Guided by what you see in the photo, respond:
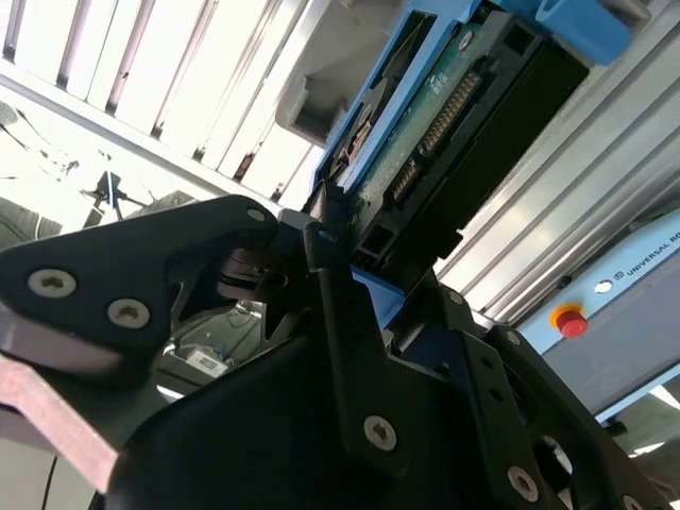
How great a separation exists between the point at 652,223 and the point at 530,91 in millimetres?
404

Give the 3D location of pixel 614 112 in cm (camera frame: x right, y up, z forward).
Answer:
(24.8, 12.6, 37.3)

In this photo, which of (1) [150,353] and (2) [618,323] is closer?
(1) [150,353]

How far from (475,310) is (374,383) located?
18.00 inches

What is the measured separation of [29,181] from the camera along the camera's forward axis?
4.156ft

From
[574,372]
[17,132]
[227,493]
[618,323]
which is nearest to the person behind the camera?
[227,493]

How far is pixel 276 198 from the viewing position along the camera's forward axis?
0.415 metres

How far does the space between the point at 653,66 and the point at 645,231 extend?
0.499 ft

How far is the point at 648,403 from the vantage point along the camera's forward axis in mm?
1915

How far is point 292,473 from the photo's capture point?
0.061 metres

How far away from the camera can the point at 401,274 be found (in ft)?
0.422

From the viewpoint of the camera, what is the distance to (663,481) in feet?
7.720

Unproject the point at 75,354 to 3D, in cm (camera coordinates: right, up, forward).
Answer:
(-3.9, -1.5, 6.2)

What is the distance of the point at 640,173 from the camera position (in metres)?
0.408

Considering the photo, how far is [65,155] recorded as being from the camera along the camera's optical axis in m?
1.224

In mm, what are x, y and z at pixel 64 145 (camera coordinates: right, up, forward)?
(-793, 313, 1208)

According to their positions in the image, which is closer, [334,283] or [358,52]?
[334,283]

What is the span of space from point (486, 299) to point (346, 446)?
0.465 meters

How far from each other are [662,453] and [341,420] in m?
3.031

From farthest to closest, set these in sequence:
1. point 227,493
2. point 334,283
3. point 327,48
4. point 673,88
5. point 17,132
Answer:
point 17,132
point 673,88
point 327,48
point 334,283
point 227,493

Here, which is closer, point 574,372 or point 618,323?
point 618,323

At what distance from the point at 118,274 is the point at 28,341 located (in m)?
0.017

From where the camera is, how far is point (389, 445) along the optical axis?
64 mm
